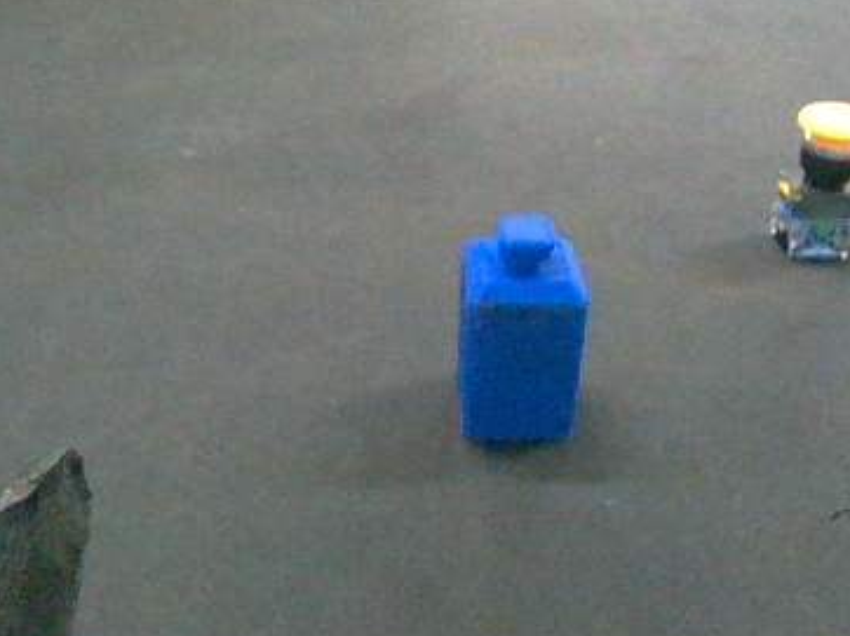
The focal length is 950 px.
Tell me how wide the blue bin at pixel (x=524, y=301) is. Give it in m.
0.047
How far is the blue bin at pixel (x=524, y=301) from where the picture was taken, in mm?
359
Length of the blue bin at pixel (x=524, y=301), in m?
0.095
